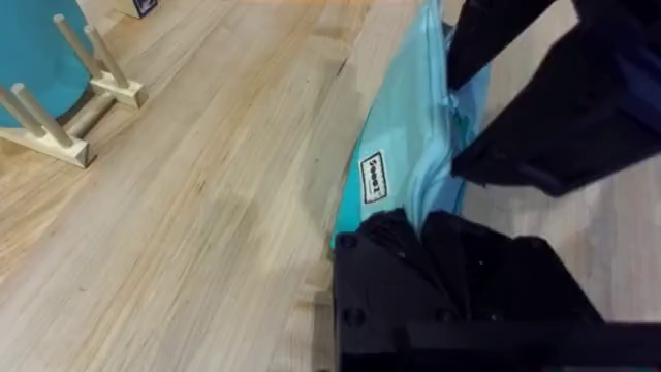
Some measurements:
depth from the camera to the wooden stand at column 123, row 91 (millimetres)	309
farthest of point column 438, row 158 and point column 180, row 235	point column 180, row 235
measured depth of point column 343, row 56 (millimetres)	366
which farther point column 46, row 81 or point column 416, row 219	point column 46, row 81
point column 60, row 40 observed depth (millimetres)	284
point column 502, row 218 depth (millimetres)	284
